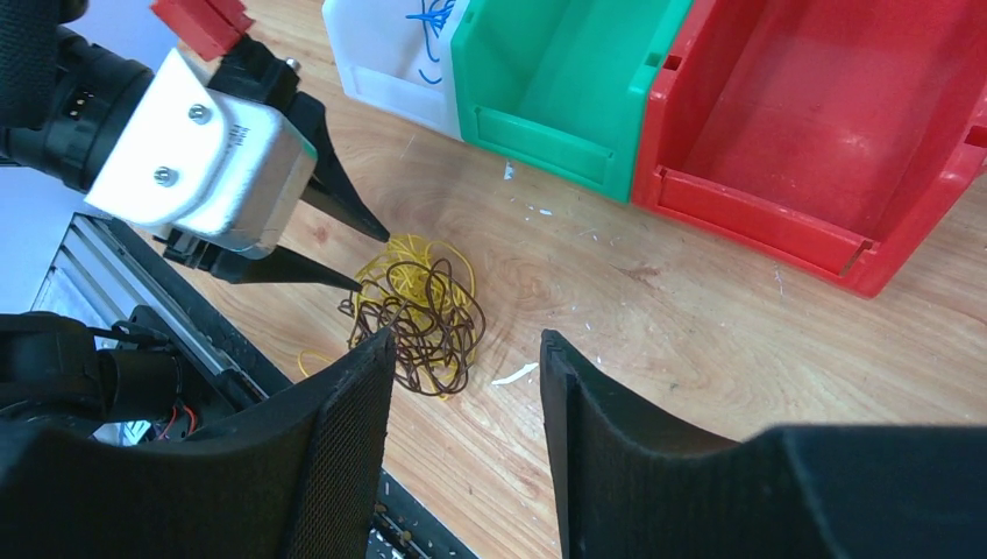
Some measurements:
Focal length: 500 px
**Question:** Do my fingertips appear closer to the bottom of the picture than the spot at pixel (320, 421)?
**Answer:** No.

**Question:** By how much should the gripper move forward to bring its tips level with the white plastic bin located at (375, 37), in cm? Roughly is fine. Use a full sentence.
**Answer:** Along the gripper's pointing direction, the white plastic bin located at (375, 37) lies ahead of the fingertips by 30cm.

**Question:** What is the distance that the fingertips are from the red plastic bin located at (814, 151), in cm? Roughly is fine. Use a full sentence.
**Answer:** The red plastic bin located at (814, 151) lies roughly 23cm from the fingertips.

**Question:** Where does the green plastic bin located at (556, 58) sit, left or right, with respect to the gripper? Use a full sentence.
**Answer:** For alignment with the green plastic bin located at (556, 58), the direction of travel is right.

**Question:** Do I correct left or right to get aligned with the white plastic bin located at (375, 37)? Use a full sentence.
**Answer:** In the photo, the white plastic bin located at (375, 37) is found to the left of the gripper.

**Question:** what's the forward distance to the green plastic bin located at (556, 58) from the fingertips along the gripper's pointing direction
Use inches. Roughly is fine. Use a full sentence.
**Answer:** The forward offset of the green plastic bin located at (556, 58) from the gripper's fingertips along the gripper's pointing direction is 10in.

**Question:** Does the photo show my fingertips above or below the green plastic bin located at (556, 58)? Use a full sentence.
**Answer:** In the photo, the fingertips are below the green plastic bin located at (556, 58).

